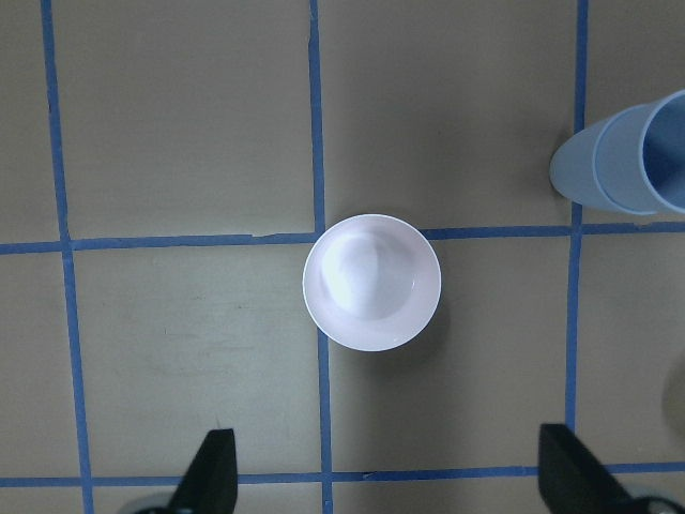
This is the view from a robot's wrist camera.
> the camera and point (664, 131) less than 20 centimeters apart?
nope
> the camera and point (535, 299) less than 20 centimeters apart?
nope
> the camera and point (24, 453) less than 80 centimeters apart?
yep
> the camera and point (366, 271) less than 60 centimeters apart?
yep
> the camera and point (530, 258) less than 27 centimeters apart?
nope
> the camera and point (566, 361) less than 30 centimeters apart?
nope
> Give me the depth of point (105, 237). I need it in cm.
46.4 centimeters
